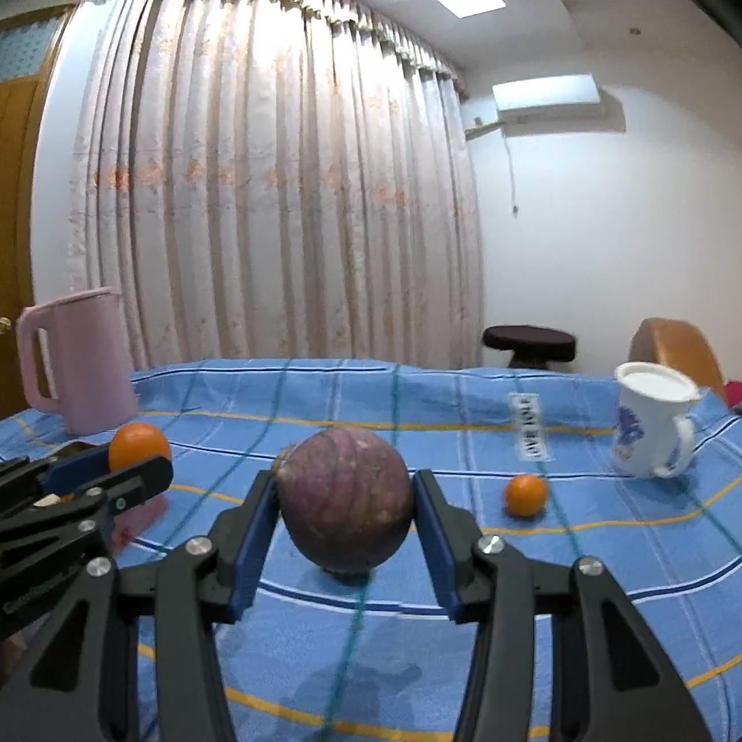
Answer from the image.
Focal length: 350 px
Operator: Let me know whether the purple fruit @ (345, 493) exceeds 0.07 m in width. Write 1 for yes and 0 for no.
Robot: 0
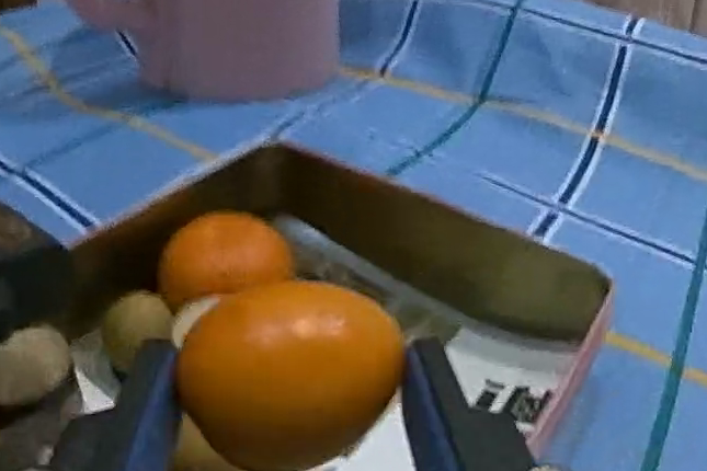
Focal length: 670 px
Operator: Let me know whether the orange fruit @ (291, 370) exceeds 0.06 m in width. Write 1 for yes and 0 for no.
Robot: 0
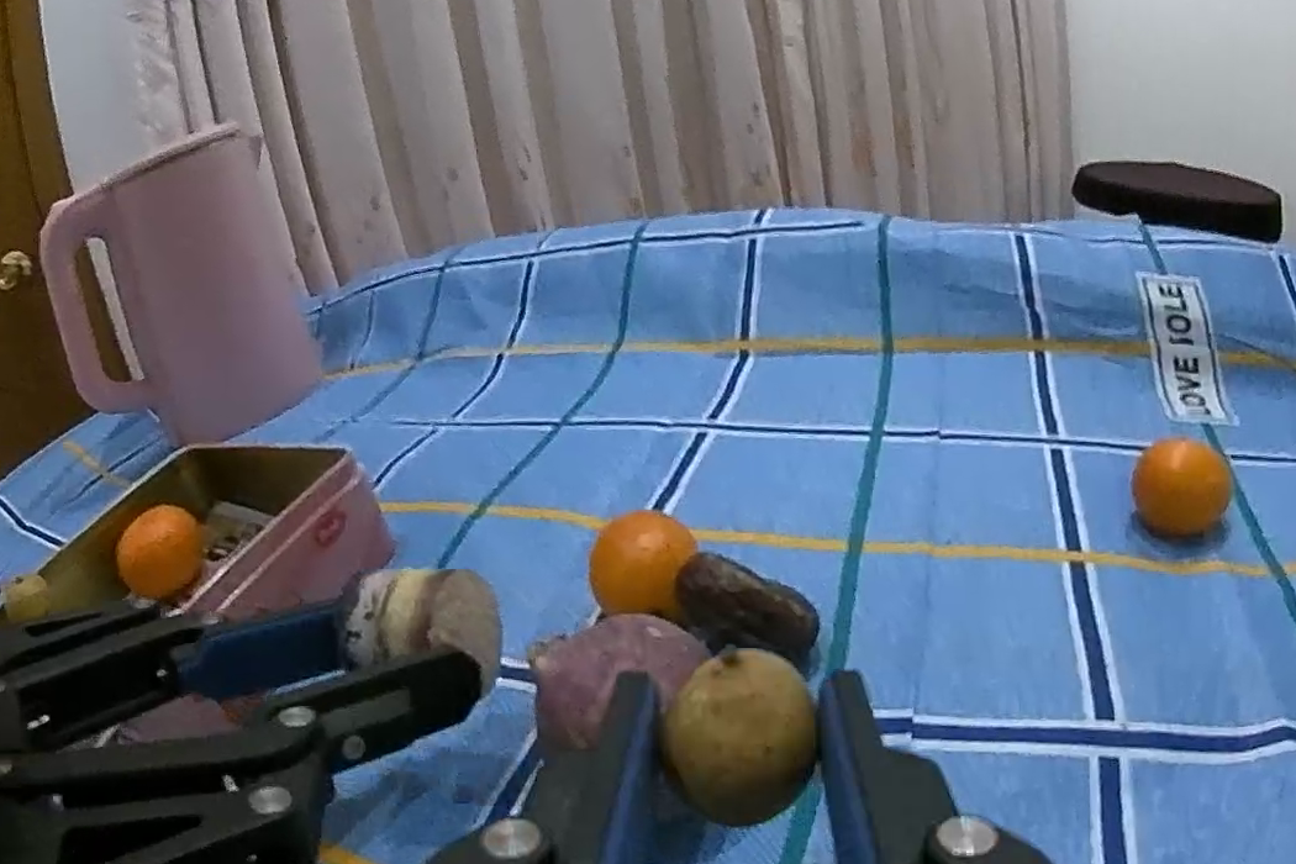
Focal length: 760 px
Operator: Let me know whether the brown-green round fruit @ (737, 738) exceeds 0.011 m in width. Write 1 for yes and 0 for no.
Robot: 1
